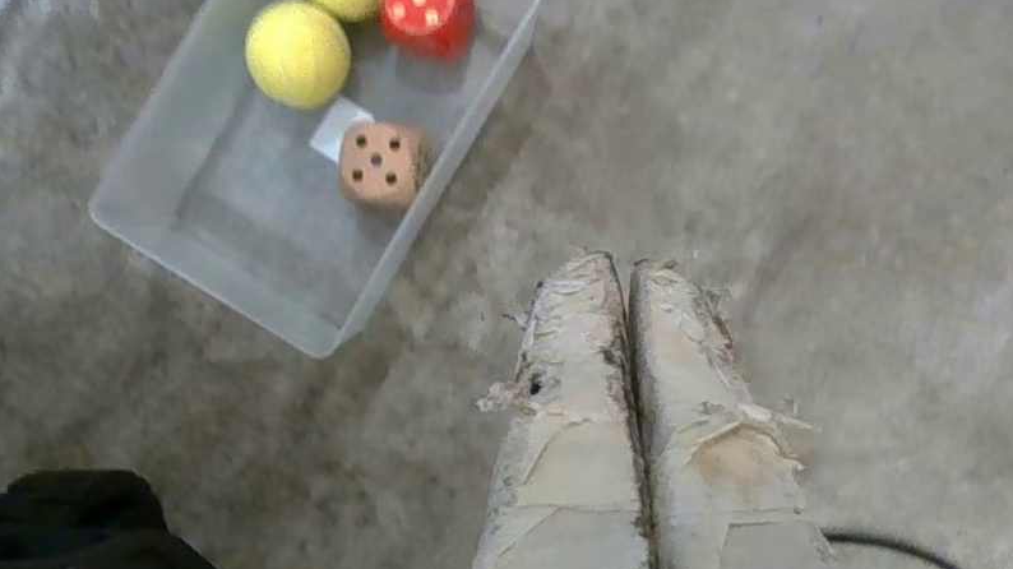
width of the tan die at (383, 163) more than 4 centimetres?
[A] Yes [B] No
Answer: [A] Yes
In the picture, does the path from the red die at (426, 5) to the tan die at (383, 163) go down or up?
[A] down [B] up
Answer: [A] down
